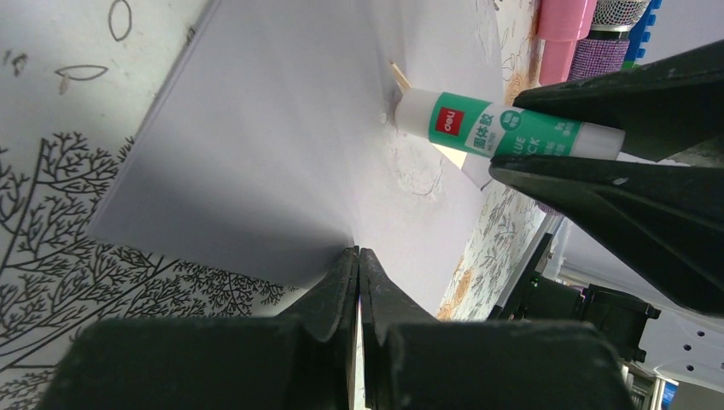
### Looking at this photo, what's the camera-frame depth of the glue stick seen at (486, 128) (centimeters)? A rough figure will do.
12 centimeters

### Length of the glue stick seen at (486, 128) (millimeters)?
76 millimeters

